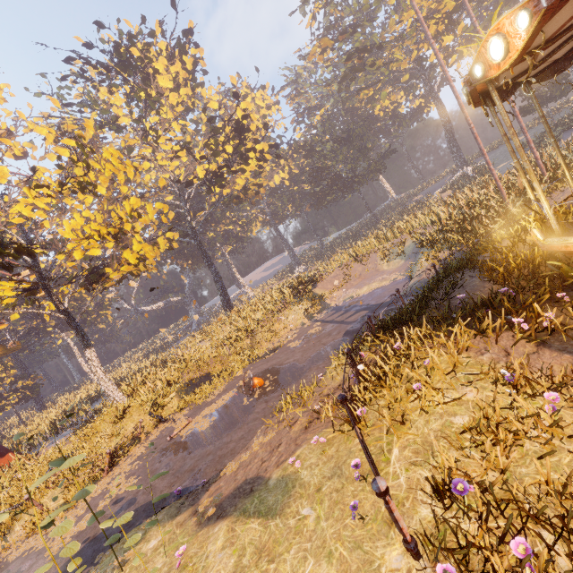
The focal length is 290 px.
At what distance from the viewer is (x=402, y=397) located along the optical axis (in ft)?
16.2

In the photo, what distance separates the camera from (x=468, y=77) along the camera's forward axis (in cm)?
561

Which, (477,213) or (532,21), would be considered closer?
(532,21)

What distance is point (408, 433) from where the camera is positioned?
4.12 m

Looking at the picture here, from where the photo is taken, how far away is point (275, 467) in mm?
5887

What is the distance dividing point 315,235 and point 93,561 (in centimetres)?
5750

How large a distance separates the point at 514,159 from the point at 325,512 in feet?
28.3

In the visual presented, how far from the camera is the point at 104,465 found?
1139 centimetres

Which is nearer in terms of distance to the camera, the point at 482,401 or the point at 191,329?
the point at 482,401

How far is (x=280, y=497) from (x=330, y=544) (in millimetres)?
1393

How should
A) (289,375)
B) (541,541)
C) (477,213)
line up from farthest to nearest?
(477,213)
(289,375)
(541,541)

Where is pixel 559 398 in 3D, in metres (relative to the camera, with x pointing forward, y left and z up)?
(3.40, -3.24, -1.33)

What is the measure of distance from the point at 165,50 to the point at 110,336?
2378 inches

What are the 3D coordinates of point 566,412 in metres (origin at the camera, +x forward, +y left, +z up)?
(3.57, -3.49, -1.57)

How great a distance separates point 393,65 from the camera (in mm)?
36375

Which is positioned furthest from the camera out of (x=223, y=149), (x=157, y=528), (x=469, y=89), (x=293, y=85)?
(x=293, y=85)

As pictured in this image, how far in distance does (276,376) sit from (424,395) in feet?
26.4

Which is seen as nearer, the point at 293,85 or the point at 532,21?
the point at 532,21

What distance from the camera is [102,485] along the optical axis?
10172 millimetres

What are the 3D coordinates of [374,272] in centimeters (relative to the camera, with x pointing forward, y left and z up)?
(2155, -663, 104)

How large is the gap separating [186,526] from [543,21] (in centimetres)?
1025

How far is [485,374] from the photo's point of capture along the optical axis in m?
4.29

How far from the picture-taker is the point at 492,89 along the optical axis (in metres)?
5.46
